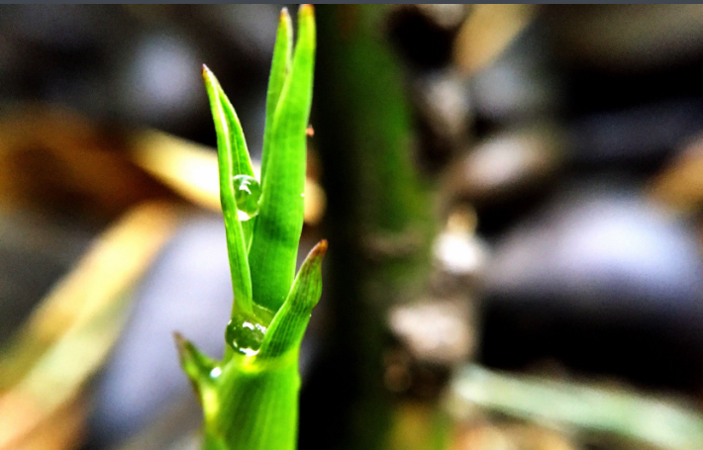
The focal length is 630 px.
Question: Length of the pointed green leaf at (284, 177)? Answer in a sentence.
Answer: Physically, the pointed green leaf at (284, 177) is about 2.3 cm in length.

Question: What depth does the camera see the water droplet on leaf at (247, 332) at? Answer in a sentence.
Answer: The depth at the water droplet on leaf at (247, 332) is 5.1 cm.

